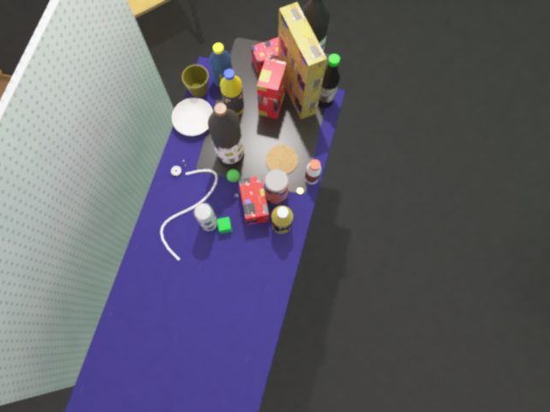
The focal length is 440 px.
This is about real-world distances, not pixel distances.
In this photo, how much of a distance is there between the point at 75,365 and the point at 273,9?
224.4 centimetres

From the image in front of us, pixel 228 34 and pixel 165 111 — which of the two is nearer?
pixel 165 111

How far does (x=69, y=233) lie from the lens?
4.501ft

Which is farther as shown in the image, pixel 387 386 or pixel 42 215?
pixel 387 386

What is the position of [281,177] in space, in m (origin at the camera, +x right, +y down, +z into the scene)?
(0.018, -0.083, 1.261)

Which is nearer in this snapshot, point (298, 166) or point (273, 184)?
point (273, 184)

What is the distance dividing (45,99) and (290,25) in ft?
2.21

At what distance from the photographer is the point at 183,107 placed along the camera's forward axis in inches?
56.83

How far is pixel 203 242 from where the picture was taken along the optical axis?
4.376 feet

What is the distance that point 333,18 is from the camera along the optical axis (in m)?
2.69

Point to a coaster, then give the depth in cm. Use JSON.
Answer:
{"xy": [282, 159], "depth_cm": 140.7}

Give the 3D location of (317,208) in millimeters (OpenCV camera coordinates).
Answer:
(224, 11, 2349)

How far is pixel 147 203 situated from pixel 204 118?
34.4 cm

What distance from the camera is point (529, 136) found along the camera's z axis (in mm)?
2474

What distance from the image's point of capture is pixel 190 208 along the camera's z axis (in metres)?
1.36

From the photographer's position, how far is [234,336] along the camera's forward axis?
4.126ft

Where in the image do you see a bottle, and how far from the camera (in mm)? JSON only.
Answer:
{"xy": [313, 172], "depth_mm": 1300}

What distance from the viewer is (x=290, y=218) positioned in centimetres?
124.8

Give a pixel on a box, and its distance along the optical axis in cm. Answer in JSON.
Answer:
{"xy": [271, 87], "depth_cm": 128.2}

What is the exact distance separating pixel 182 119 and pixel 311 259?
1.12 metres

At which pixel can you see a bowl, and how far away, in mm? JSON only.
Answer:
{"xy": [192, 116], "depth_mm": 1448}
